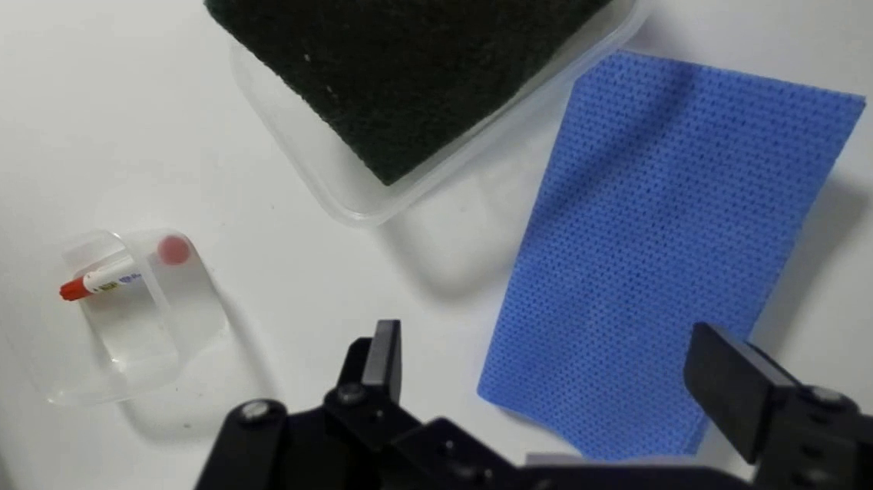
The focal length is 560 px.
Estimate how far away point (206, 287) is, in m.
0.40
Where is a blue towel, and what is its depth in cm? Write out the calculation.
Location: (645, 245)
Edges: (554, 432), (731, 71)
Size in the image = √((731 - 554)² + (432 - 71)²) = 402 px
Real size ≈ 20.7 cm
Distance from the camera = focal length · real size / size in the image = 560 · 20.7 / 402 = 28.8 cm
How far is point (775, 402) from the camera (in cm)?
12.8
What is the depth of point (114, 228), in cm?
41.9
